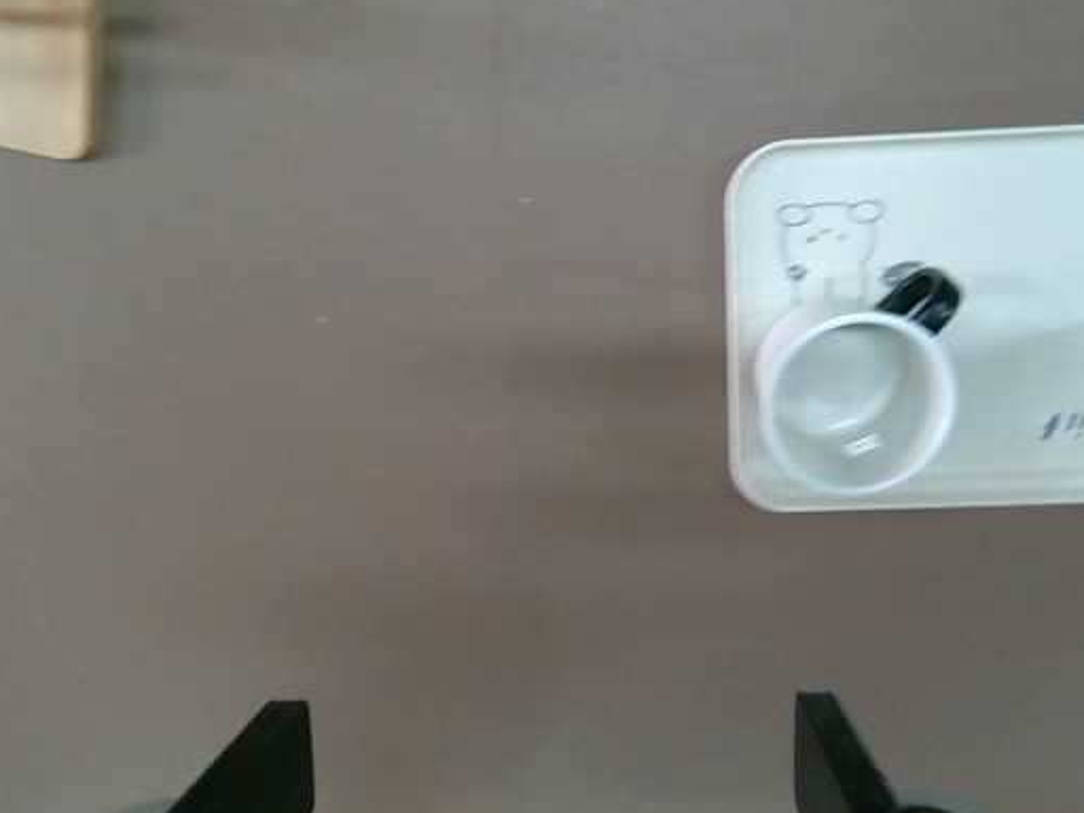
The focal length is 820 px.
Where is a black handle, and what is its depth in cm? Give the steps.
Location: (926, 295)
Endpoints: (901, 282), (944, 325)
Size in pixels = √((944 - 901)² + (325 - 282)²) = 61 px
True size ≈ 3.4 cm
Depth = focal length · true size / size in pixels = 820 · 3.4 / 61 = 45.7 cm
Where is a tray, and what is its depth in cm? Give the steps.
Location: (1076, 227)
Endpoints: (999, 130), (1010, 503)
Size in pixels = √((1010 - 999)² + (503 - 130)²) = 373 px
True size ≈ 22.1 cm
Depth = focal length · true size / size in pixels = 820 · 22.1 / 373 = 48.6 cm
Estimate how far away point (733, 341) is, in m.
0.488
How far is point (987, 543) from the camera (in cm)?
51.6
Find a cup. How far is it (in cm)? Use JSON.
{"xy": [854, 386], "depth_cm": 49.3}
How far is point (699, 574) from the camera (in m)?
0.532
